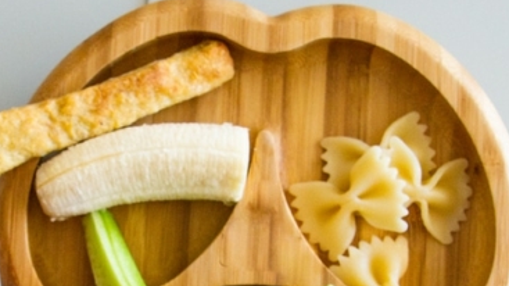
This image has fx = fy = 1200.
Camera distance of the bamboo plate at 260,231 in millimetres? ~429 millimeters
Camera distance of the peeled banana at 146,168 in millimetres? ~420 millimeters
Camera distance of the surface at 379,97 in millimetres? ~442 millimeters
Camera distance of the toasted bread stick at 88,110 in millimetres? ~424 millimeters
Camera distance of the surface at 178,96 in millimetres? ~428 millimeters
